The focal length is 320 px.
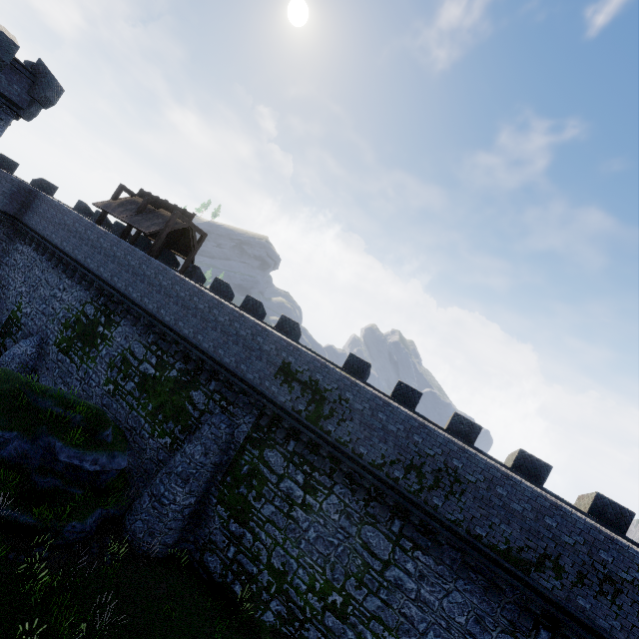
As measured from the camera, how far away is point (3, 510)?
10.8 m

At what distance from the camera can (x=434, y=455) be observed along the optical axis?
11.5 metres

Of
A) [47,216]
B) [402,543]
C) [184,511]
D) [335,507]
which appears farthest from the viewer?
[47,216]

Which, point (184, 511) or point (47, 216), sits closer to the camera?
point (184, 511)

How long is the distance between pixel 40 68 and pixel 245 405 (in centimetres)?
2416

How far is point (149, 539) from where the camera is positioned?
12914 mm

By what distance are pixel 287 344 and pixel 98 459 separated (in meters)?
8.76

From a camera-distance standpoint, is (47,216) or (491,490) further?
(47,216)

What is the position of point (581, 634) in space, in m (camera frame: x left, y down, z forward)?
(-7.63, 9.17, 9.30)

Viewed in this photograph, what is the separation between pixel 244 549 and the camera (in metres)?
13.3

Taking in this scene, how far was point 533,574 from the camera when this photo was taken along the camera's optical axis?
991cm

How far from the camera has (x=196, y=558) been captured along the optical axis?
13.8 metres

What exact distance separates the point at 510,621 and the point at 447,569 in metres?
2.12

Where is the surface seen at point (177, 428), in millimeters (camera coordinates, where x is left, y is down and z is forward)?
(6982, 5365, 15680)

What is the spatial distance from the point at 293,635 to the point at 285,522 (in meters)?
3.71

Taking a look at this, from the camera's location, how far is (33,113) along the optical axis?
20.2 meters

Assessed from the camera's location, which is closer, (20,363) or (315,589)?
(315,589)

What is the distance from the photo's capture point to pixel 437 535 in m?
11.0

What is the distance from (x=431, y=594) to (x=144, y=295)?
1875cm

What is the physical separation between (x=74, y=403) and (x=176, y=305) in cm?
622

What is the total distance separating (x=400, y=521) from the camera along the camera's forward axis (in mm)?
11781

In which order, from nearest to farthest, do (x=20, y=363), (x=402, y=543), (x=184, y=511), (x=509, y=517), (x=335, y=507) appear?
(x=509, y=517), (x=402, y=543), (x=335, y=507), (x=184, y=511), (x=20, y=363)

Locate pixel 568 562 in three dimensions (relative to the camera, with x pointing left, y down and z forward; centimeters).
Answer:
(-758, 740, 973)
